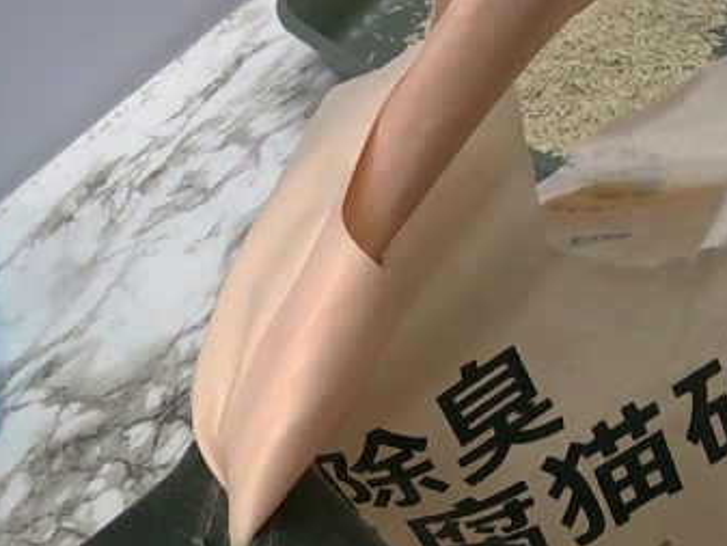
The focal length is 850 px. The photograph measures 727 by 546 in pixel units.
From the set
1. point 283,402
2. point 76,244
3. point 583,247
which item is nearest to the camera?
point 283,402

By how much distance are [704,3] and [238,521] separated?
49.7 cm

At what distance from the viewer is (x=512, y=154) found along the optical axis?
0.144 m

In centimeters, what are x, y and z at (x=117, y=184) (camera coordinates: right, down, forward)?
(-18.6, -6.7, 63.0)

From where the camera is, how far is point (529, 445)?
0.162m

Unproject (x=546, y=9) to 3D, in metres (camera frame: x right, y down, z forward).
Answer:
(0.020, -0.029, 0.096)

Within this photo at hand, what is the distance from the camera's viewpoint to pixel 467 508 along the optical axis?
6.37 inches

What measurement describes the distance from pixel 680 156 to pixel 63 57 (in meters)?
0.584

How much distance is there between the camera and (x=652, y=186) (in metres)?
0.203

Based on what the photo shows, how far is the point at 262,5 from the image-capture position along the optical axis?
717 mm

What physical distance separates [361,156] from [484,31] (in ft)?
0.063

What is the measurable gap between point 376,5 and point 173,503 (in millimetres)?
576

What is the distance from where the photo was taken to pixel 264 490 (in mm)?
92

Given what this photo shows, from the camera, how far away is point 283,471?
9.3 centimetres

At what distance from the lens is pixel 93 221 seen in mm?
612

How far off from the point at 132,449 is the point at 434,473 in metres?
0.336

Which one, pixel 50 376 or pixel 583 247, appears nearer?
pixel 583 247

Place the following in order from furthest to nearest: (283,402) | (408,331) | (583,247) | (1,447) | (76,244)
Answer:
1. (76,244)
2. (1,447)
3. (583,247)
4. (408,331)
5. (283,402)

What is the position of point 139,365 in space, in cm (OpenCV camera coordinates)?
(-13.5, 5.6, 49.7)

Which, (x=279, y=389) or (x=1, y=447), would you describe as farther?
(x=1, y=447)

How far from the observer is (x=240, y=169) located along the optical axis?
58.1 cm
